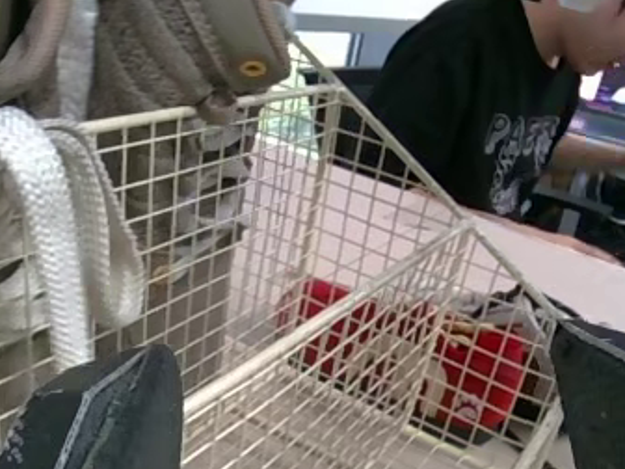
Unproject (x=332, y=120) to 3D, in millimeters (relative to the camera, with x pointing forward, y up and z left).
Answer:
(329, 49, -8)

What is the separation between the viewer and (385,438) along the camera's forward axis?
1.279ft

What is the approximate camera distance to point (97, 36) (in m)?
0.231

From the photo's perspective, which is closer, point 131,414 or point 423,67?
point 131,414

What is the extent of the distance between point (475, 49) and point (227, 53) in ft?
2.603

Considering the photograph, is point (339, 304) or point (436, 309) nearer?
point (339, 304)

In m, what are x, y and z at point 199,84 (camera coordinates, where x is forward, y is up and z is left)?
(0.234, 0.046, 0.035)

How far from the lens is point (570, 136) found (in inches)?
47.40

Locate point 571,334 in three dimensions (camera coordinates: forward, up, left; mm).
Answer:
(95, -13, -33)

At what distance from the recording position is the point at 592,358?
0.088 metres

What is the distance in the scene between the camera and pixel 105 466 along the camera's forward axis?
0.212 ft

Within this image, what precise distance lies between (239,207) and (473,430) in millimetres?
196

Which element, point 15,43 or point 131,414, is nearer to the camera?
point 131,414

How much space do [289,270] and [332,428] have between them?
0.324 feet

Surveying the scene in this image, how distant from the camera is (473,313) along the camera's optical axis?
0.438m

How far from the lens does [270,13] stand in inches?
8.82

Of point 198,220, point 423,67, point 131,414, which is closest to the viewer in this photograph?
point 131,414

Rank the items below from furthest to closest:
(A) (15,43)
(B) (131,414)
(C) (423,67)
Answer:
(C) (423,67), (A) (15,43), (B) (131,414)

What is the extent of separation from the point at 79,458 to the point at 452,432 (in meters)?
0.366

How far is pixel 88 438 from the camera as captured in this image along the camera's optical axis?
0.066m

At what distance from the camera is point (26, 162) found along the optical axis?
6.25 inches

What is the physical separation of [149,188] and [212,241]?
0.059 meters
